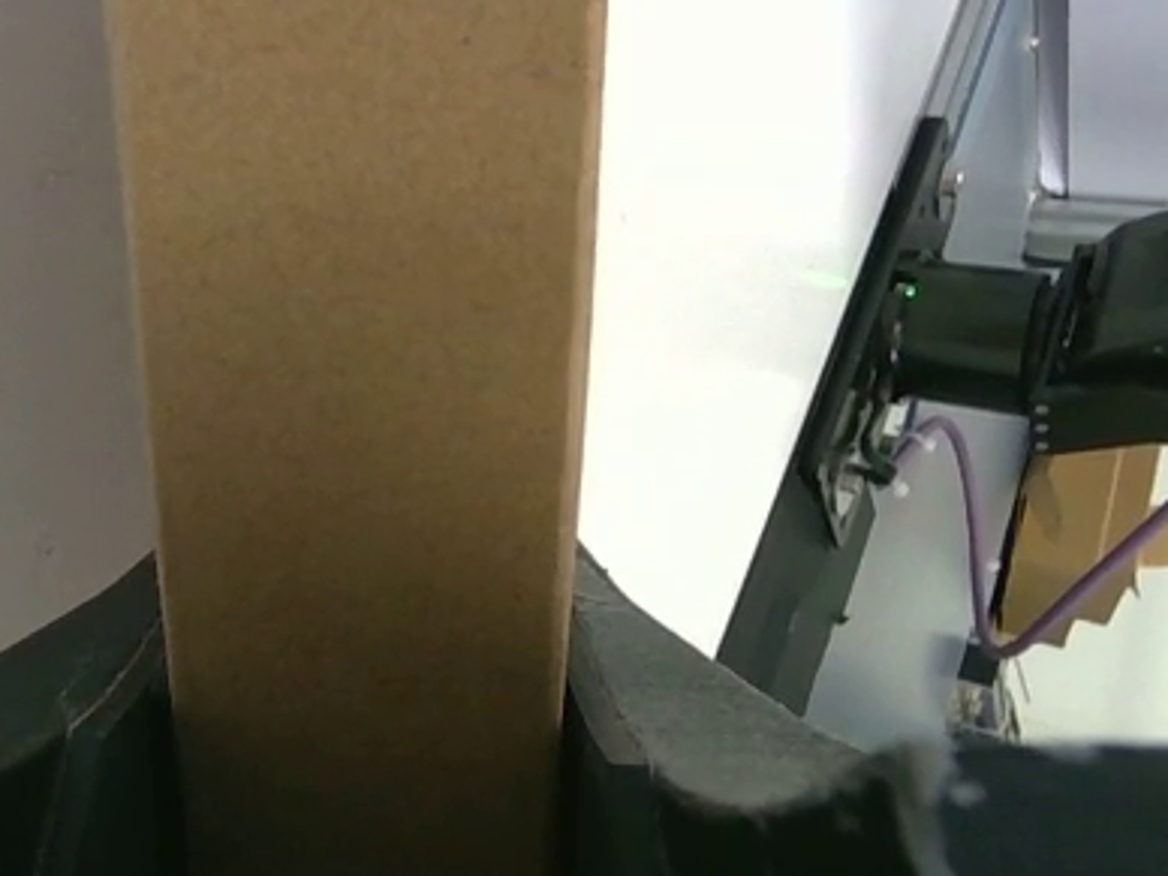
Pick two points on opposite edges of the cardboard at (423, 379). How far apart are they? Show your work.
Physical size ~ 2.8 cm
Endpoints: (146, 379), (582, 379)
Apparent size = 582 - 146 = 436 px
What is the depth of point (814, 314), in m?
0.449
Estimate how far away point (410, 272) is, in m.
0.073
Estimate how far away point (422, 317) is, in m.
0.074
